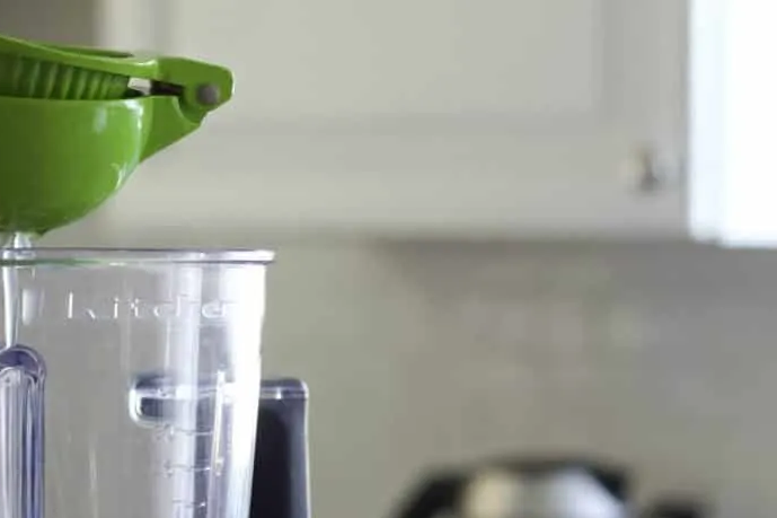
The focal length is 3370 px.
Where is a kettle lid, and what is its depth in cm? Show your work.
Position in the image: (545, 494)
Edge pixels: (461, 494), (625, 497)
Size in pixels = √((625 − 461)² + (497 − 494)²) = 164 px
Real size ≈ 10.5 cm
Distance = focal length × real size ÷ size in pixels = 3370 × 10.5 ÷ 164 = 215.8 cm
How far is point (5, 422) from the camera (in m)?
0.907
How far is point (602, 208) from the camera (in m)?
1.991
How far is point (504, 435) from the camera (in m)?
2.316
